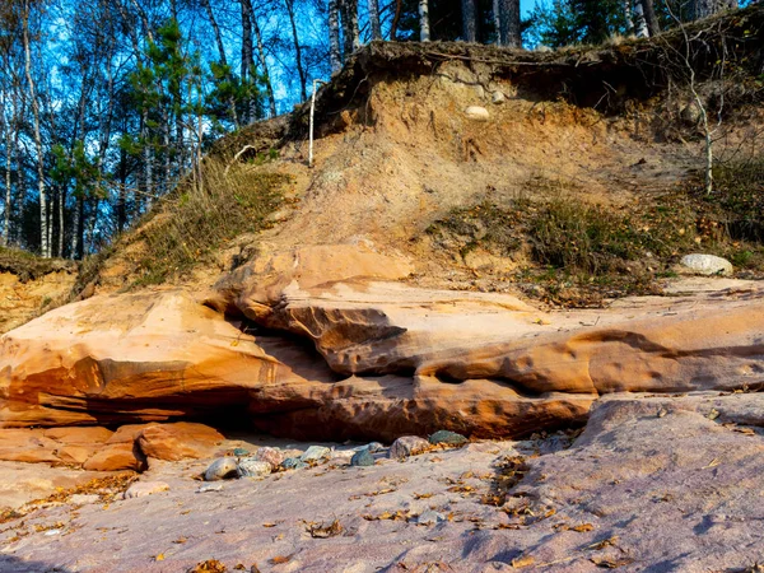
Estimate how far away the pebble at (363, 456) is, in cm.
449.6
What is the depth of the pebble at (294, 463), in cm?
497.9
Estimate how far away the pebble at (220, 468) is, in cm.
501.2
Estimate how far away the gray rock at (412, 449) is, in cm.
447.7
